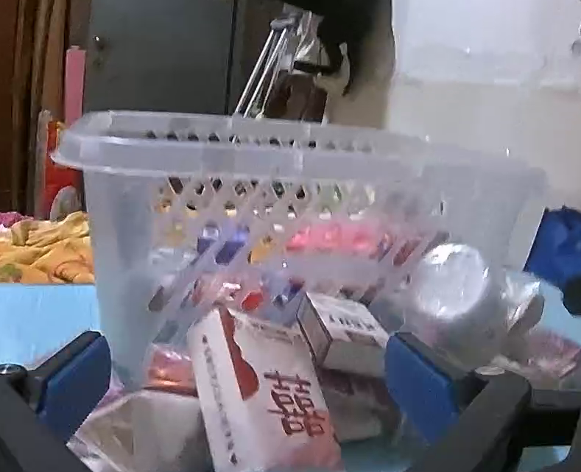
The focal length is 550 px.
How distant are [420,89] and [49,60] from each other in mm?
1921

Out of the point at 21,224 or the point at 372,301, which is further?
the point at 21,224

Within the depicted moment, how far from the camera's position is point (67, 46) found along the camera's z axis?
2.476 meters

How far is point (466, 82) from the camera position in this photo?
1158mm

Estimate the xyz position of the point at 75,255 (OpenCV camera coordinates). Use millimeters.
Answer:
(-439, 42, 1066)

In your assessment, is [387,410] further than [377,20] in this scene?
No

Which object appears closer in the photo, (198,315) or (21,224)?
(198,315)

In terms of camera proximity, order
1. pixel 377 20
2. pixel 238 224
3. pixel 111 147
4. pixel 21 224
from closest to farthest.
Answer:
1. pixel 111 147
2. pixel 238 224
3. pixel 21 224
4. pixel 377 20

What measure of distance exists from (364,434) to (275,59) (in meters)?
1.890

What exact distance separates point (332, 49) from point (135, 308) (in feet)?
4.357

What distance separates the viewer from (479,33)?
1.099 m

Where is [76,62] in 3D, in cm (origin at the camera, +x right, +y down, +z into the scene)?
(-106.0, -86.3, 249.6)

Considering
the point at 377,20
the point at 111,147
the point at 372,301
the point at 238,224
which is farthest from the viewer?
the point at 377,20

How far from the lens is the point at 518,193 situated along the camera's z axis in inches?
12.14

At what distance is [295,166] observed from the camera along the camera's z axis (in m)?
0.254

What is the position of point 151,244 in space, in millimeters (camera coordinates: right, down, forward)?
(-67, 4, 260)

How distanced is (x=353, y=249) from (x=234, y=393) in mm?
128

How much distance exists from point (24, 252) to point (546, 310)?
3.330 ft

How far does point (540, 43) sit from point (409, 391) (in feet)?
3.331

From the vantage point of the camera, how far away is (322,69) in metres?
1.536

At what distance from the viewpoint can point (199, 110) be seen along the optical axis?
2808 mm

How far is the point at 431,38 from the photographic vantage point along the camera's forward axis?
1264 mm

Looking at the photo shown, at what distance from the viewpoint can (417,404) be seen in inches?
4.79
